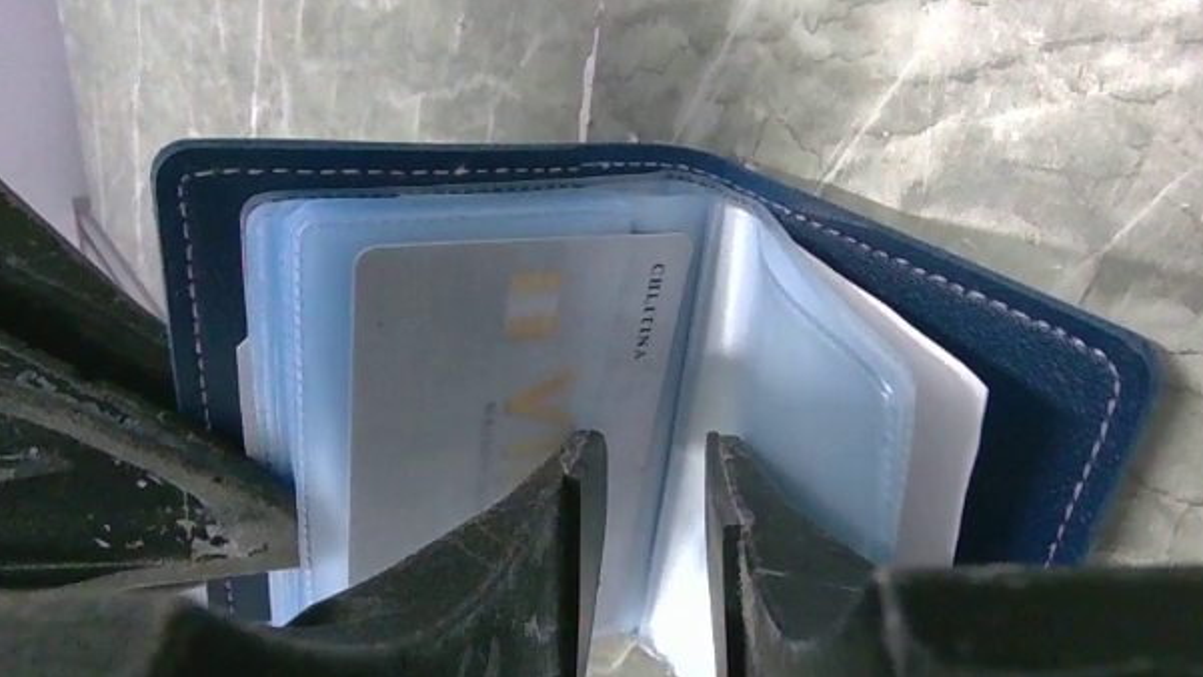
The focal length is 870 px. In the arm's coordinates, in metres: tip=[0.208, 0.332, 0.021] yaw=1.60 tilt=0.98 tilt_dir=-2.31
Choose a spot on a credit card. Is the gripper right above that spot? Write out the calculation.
Credit card: at (505, 389)
Where the gripper would land: (655, 453)
Offset right in the image: about -0.006 m
Offset up in the image: about 0.015 m
Image right, in the arm's axes = (cos(yaw), sin(yaw)) = (cos(1.60), sin(1.60)) = (-0.029, 1.000)
Image up, in the arm's axes = (-sin(yaw), cos(yaw)) = (-1.000, -0.029)
Move = offset right * image right + offset up * image up = -0.006 * (-0.029, 1.000) + 0.015 * (-1.000, -0.029) = (-0.015, -0.006) m
Goal = tip + move = (0.208, 0.332) + (-0.015, -0.006) = (0.193, 0.326) m
Length of the move = sqrt((-0.015)^2 + (-0.006)^2) = 0.016 m
Lined up (within 0.02 m)? 0.016 < 0.02, so yes
